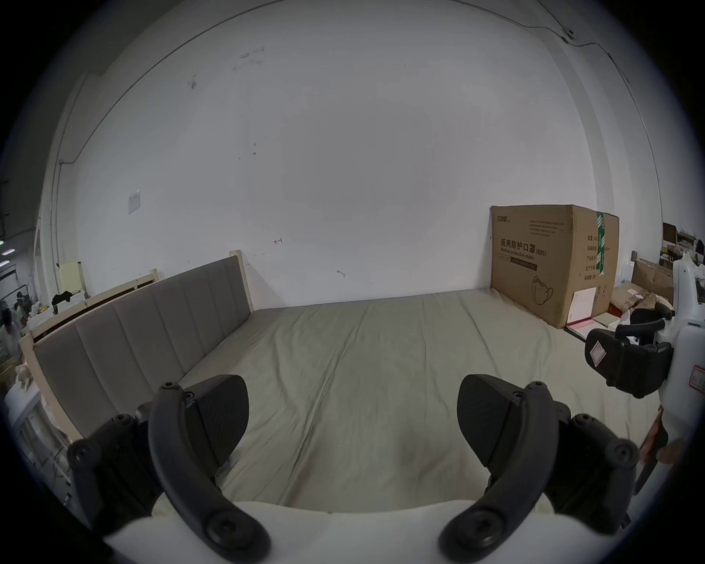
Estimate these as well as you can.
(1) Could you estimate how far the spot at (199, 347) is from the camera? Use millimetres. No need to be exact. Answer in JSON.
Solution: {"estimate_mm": 688}
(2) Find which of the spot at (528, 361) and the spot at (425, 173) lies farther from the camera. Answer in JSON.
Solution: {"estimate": "spot at (425, 173)"}
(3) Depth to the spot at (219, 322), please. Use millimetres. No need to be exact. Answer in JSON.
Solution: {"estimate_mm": 844}
